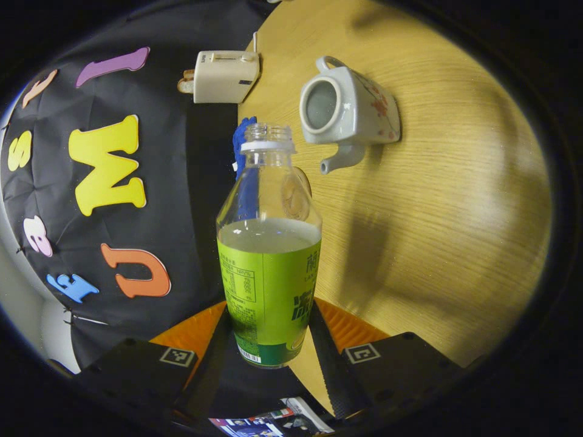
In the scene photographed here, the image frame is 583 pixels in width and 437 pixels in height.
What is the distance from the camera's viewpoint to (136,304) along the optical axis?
1.811 ft

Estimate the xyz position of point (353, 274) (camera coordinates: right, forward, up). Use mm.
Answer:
(69, 197, -68)

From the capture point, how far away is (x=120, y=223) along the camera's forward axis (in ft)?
1.551

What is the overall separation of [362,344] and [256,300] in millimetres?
62

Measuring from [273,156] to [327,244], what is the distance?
0.172 meters

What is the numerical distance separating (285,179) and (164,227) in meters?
0.615

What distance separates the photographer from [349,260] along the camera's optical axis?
20.2 cm

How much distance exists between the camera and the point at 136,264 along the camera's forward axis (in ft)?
1.750

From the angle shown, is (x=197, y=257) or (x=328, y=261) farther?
(x=197, y=257)

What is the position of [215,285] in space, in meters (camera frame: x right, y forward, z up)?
(-0.294, 0.678, -0.301)

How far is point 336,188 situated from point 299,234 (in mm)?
132

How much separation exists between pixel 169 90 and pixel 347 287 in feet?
2.392

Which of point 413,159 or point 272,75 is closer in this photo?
point 413,159

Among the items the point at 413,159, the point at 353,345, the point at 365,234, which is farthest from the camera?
the point at 365,234

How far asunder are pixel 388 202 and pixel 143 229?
0.685 metres

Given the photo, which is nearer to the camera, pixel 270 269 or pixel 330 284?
pixel 270 269

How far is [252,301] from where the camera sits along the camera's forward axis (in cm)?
9.2

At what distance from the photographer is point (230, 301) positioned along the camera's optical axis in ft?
0.333

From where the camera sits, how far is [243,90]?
36.8 cm

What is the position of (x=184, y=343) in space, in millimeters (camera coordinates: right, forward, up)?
(-53, 70, -74)

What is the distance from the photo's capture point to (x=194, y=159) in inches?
20.25

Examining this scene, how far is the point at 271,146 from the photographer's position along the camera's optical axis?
0.295 feet

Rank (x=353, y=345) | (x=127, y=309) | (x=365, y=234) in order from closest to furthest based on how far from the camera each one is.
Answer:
(x=353, y=345)
(x=365, y=234)
(x=127, y=309)
